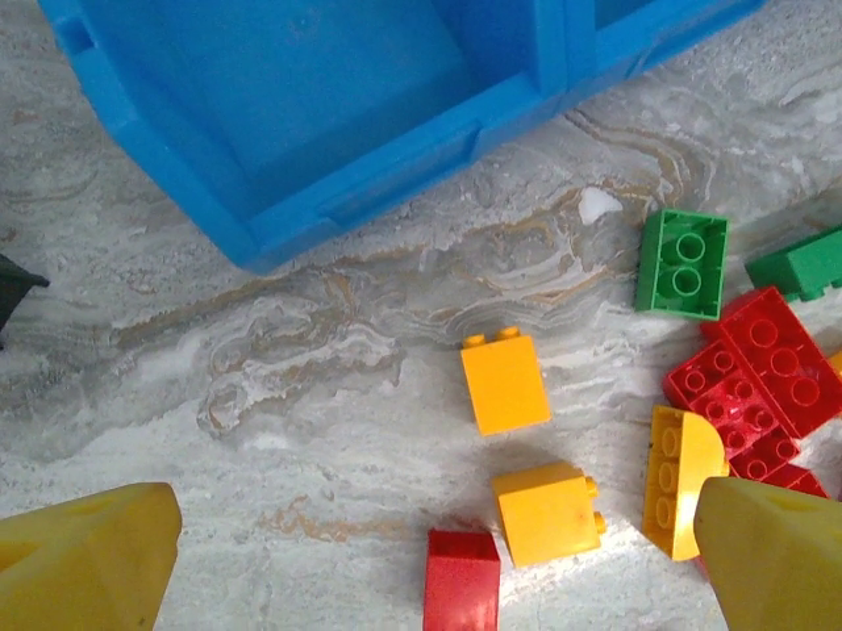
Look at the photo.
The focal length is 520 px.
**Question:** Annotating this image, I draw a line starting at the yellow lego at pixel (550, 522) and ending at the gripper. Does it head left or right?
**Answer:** left

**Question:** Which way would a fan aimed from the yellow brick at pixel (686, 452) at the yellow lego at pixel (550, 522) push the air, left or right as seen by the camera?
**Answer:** left

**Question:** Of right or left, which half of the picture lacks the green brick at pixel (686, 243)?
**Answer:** left

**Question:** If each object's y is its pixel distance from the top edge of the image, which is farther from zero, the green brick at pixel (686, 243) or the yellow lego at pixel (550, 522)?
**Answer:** the yellow lego

